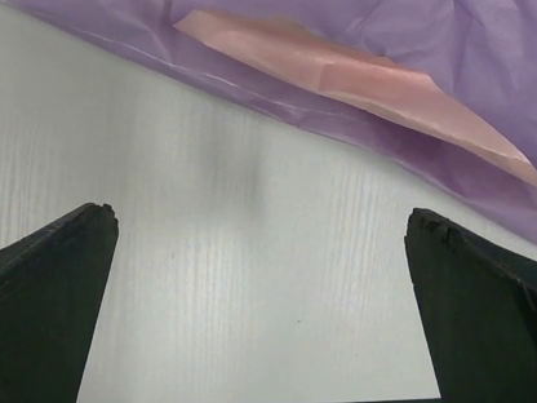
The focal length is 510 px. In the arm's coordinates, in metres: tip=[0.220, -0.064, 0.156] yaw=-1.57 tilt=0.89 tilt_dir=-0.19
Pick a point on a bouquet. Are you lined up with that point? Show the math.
Bouquet: at (399, 0)
Where the gripper would land if lowered vertically: (204, 188)
Offset right in the picture: about 0.088 m
Offset up in the picture: about 0.095 m
Picture right, in the arm's axes = (cos(yaw), sin(yaw)) = (cos(-1.57), sin(-1.57)) = (0.001, -1.000)
Picture up, in the arm's axes = (-sin(yaw), cos(yaw)) = (1.000, 0.001)
Move = offset right * picture right + offset up * picture up = 0.088 * (0.001, -1.000) + 0.095 * (1.000, 0.001) = (0.095, -0.088) m
Goal = tip + move = (0.220, -0.064) + (0.095, -0.088) = (0.315, -0.152) m
Distance to move = sqrt(0.095^2 + (-0.088)^2) = 0.129 m
Lined up (within 0.02 m)? 0.129 >= 0.02, so no
